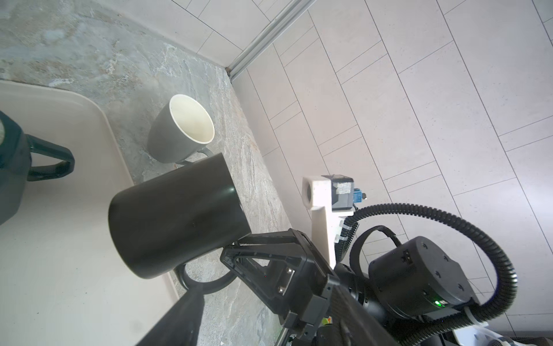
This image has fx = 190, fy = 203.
[INFO] alignment offset from the tool axis to the mug near (177,133): Left by 5.4 inches, up by 0.7 inches
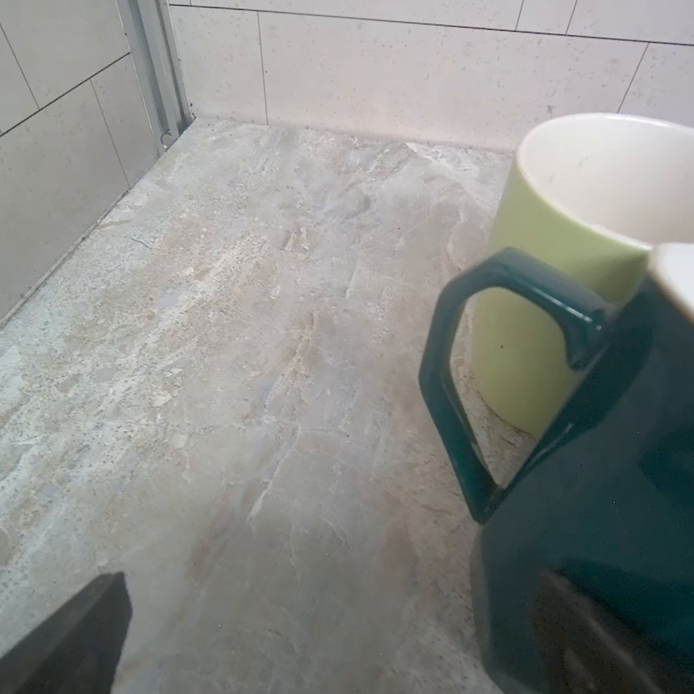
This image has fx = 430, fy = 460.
[INFO] alignment offset from the tool axis to the mug near (616,184): Right by 4.3 inches, up by 2.5 inches
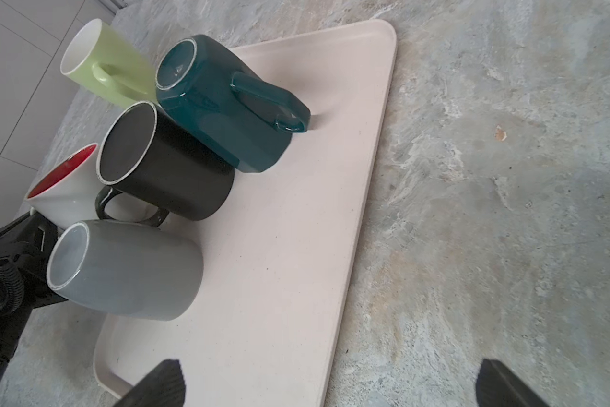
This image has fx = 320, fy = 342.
[INFO] alignment offset from the tool axis to the handle near (275,97): Left by 1.9 inches, up by 1.2 inches
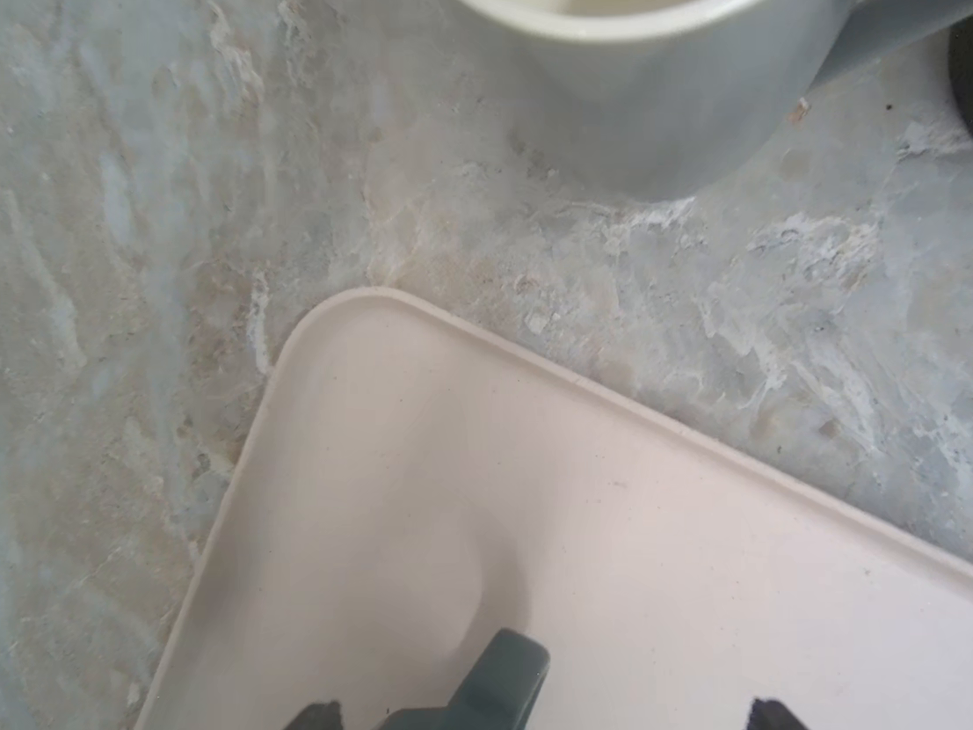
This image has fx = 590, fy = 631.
[INFO] alignment offset from the tool axis to the mug near (704,26): Right by 0.8 inches, up by 3.6 inches
